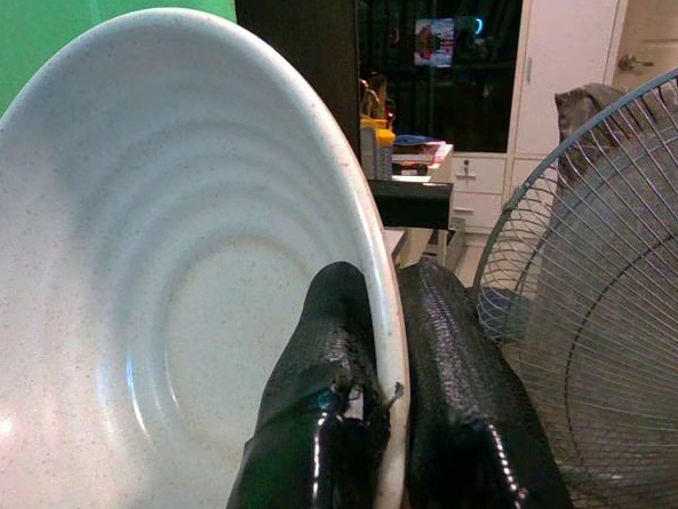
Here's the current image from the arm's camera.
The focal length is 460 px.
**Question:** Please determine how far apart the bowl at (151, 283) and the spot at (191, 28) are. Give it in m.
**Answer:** 0.084

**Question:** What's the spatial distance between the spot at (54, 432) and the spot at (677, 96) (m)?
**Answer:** 0.343

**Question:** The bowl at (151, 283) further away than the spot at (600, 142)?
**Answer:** No.

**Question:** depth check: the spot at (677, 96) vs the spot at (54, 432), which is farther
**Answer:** spot at (677, 96)

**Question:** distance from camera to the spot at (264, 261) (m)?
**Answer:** 0.129

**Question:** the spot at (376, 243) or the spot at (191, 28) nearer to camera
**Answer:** spot at (376, 243)

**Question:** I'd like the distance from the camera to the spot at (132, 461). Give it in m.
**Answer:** 0.141

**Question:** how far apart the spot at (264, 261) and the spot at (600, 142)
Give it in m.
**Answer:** 0.259

